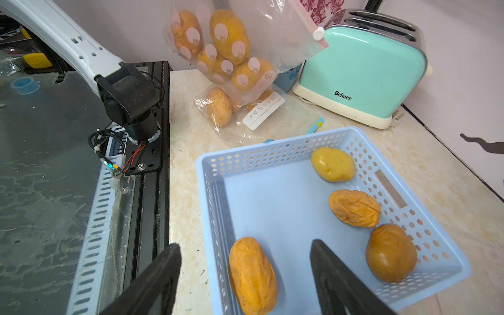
Estimate the straight-line distance from the gripper tips to the blue basket @ (262, 197).
26.4 cm.
